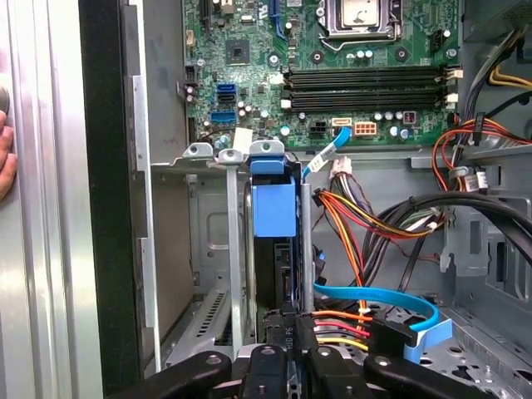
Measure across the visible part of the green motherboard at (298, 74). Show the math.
Actual size ~ 23.7 cm
Edge pixels: (186, 74), (459, 74)
Size in the image = 459 - 186 = 273 px
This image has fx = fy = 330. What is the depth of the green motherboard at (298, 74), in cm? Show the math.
Depth = focal length * actual size / size in the image = 330 * 23.7 / 273 = 28.6 cm
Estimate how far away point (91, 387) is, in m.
0.346
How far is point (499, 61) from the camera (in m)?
0.275
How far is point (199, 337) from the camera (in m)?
0.219
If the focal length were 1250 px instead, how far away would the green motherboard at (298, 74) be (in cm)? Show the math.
Depth = focal length * actual size / size in the image = 1250 * 23.7 / 273 = 108.5 cm
